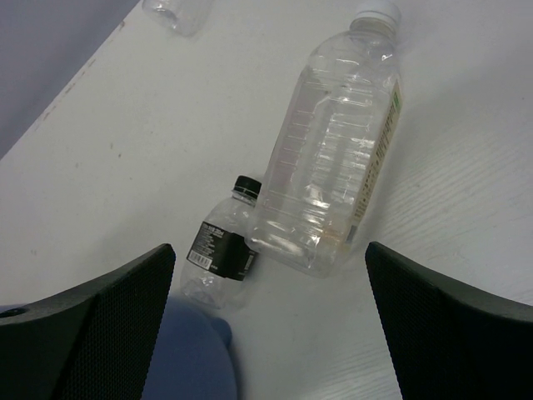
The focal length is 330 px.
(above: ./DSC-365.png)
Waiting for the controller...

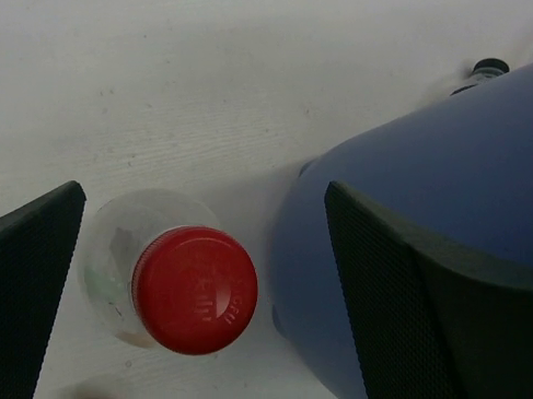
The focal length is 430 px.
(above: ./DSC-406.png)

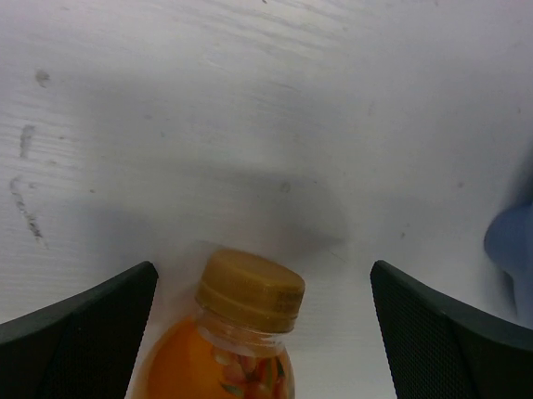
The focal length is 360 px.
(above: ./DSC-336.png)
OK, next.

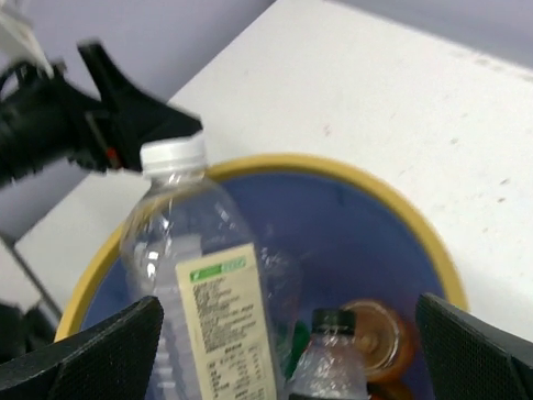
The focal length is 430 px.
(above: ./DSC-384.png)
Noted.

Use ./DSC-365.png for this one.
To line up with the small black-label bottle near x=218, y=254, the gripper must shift left.
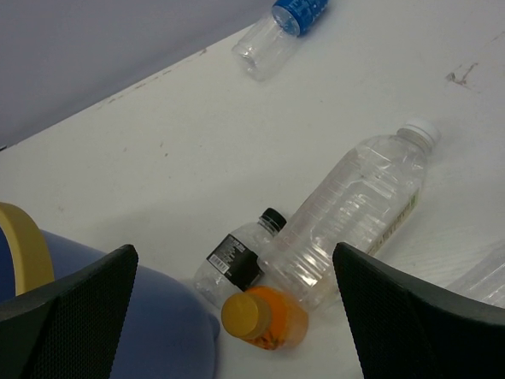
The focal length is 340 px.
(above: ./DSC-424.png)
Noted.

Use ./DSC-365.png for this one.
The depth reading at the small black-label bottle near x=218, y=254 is 12.3 in.
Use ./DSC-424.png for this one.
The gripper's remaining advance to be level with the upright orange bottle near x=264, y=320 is 1.1 in.
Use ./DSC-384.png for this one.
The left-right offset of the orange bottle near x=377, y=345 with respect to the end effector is 2.6 in to the right.
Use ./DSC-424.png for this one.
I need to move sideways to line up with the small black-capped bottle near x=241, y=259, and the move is 0.2 in to the right.
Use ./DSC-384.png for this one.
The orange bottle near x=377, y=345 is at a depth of 13.1 in.
